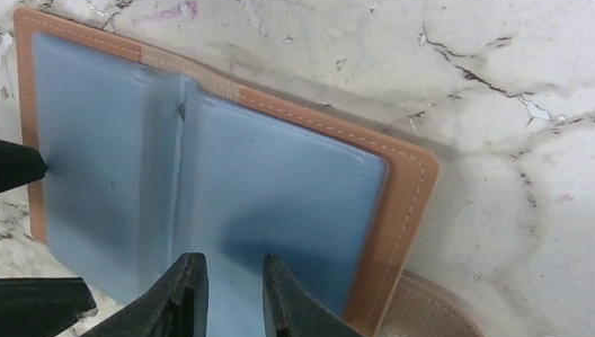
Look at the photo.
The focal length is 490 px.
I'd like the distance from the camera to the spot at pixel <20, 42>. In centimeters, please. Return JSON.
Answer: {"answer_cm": 18.2}
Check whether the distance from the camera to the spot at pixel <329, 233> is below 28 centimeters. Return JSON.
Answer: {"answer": true}
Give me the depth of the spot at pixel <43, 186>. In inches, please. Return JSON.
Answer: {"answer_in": 7.6}
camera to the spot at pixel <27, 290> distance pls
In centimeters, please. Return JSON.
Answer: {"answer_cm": 12.8}
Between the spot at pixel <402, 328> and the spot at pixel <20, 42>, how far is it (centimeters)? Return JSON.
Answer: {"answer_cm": 17.4}
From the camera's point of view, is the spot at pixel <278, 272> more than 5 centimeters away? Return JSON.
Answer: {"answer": true}
